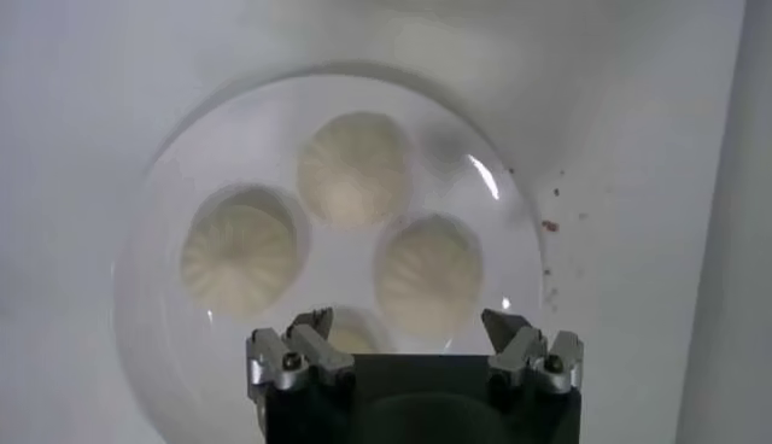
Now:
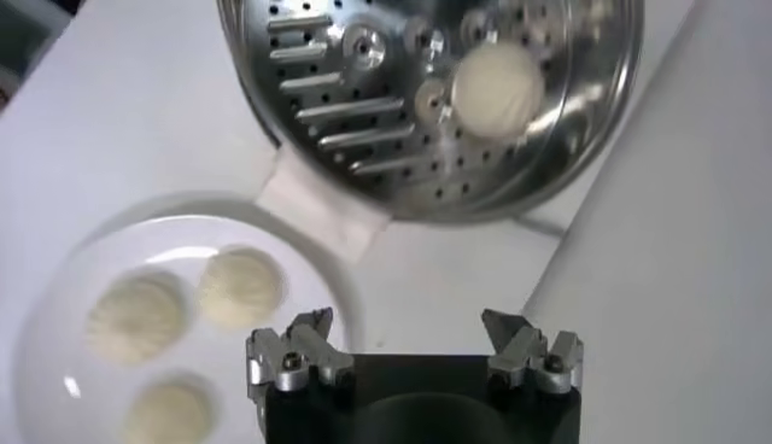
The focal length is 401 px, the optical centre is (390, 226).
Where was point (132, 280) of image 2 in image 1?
[217, 208]
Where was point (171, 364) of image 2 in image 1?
[309, 304]
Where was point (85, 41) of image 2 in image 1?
out of view
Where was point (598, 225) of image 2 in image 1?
out of view
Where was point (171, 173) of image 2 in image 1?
[210, 60]
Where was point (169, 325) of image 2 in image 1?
[285, 248]
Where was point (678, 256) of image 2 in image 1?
out of view
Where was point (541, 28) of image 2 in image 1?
out of view
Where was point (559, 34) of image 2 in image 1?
out of view
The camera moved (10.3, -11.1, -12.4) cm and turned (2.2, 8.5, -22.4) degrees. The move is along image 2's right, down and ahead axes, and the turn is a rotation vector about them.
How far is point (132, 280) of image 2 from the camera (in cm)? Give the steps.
Match in image 1: (217, 208)
Lens distortion: small
Without the rotation = (217, 208) rotated by (-2.2, -8.5, 22.4) degrees = (163, 141)
Parallax in y = 141 − 280 = -139 px
Pixels from centre = 141 − 226 = -85 px
Depth = (focal length × move down − pixels from centre × move ahead) / parallax = (401 × (-11.1) − (-85) × (-12.4)) / (-139) = (-4451.1 − 1054) / (-139) = -5505.1 / (-139) = 39.6 cm
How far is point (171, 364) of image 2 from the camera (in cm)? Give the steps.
Match in image 1: (309, 304)
Lens distortion: small
Without the rotation = (309, 304) rotated by (-2.2, -8.5, 22.4) degrees = (217, 273)
Parallax in y = 273 − 364 = -91 px
Pixels from centre = 273 − 226 = 47 px
Depth = (focal length × move down − pixels from centre × move ahead) / parallax = (401 × (-11.1) − 47 × (-12.4)) / (-91) = (-4451.1 − (-582.8)) / (-91) = -3868.3 / (-91) = 42.5 cm
